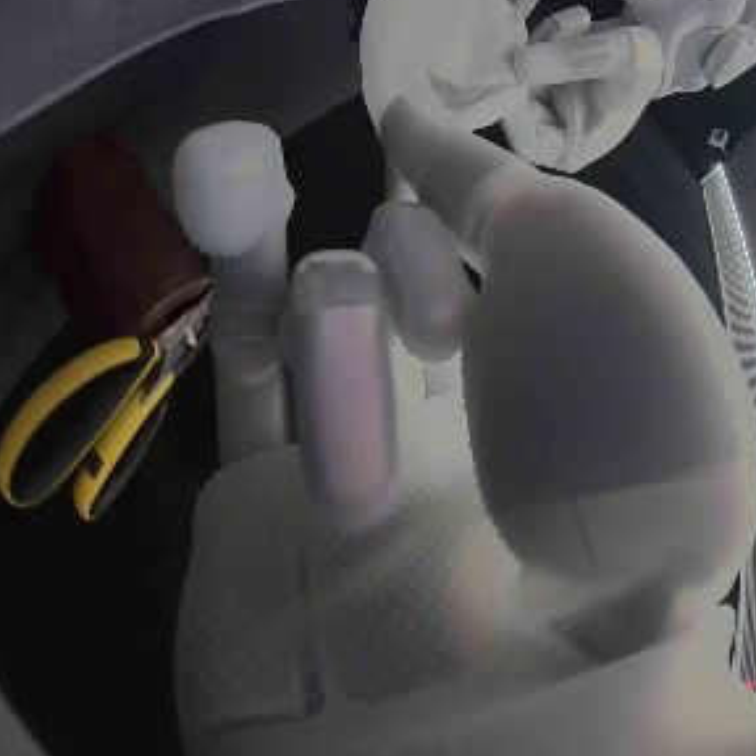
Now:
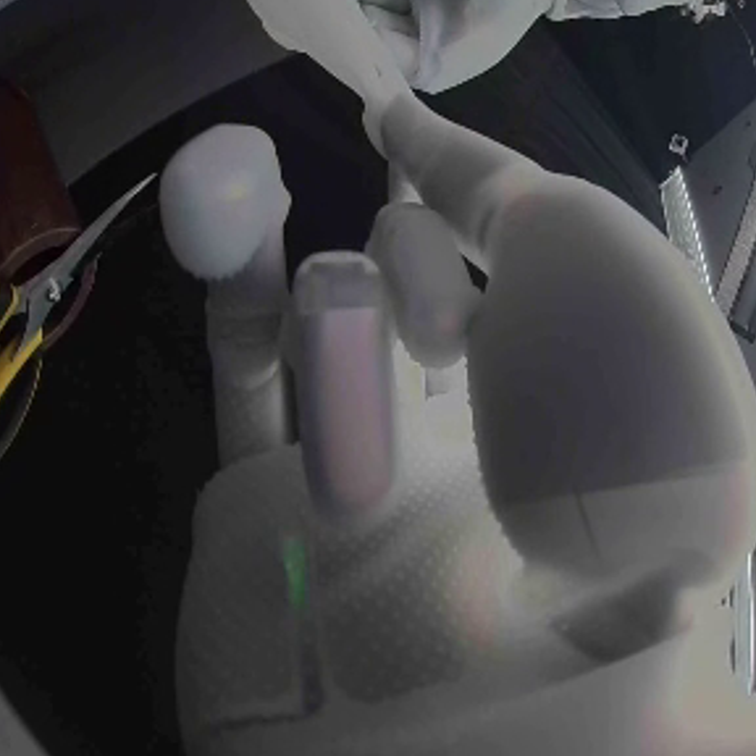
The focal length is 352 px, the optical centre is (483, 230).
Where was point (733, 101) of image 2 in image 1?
out of view
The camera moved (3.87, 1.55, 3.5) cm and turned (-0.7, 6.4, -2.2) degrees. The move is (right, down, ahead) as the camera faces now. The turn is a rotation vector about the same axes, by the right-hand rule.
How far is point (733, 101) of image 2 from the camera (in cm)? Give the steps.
In image 1: out of view, so can't triangulate
Depth by eye ≈ 228.6 cm
